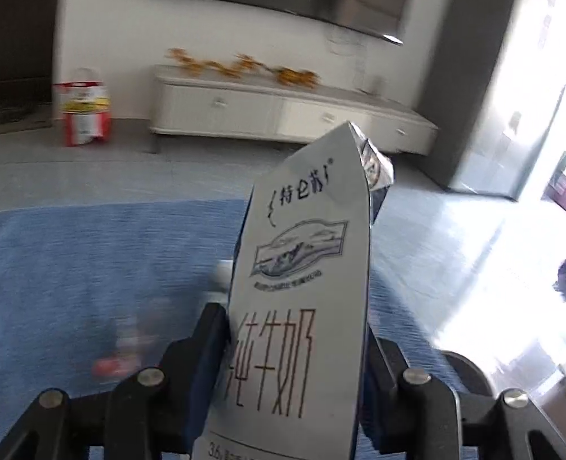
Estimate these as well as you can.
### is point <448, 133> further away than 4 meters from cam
no

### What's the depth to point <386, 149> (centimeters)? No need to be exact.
about 215 centimeters

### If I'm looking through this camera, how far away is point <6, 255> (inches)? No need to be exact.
about 14 inches

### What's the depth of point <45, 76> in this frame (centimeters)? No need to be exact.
about 185 centimeters

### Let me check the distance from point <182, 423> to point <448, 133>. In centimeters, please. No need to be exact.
about 242 centimeters

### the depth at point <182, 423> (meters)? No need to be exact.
about 0.07 meters

